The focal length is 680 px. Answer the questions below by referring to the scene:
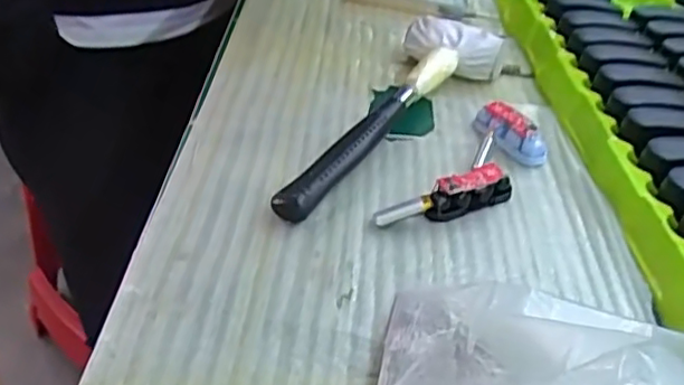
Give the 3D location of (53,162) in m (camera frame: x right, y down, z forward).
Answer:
(-0.304, -0.031, 0.717)

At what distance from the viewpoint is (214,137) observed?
0.454 metres

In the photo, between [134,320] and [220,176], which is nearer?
[134,320]

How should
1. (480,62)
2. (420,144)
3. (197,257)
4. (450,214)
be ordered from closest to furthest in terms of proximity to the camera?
(197,257), (450,214), (420,144), (480,62)

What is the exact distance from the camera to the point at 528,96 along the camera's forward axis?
0.514 meters

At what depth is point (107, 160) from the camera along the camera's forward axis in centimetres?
68.2

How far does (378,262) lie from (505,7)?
1.239 feet

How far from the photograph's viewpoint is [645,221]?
38.2 centimetres

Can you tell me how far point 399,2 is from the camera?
2.081 feet

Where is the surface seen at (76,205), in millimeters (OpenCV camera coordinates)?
(-278, 13, 716)

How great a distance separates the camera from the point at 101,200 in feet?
2.249

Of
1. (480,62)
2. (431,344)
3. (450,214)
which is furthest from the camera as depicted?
(480,62)

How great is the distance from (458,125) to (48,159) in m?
0.462

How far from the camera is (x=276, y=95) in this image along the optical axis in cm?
50.8

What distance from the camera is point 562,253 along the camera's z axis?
15.44 inches

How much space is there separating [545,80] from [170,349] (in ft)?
1.145

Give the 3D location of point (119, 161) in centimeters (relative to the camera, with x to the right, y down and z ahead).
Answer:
(-22.2, -3.1, 68.0)

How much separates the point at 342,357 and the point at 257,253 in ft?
0.281

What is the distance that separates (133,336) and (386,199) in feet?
0.540

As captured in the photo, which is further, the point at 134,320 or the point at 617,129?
the point at 617,129

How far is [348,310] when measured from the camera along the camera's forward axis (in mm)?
343

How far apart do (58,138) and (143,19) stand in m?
0.171

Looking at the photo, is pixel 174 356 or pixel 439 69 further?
pixel 439 69
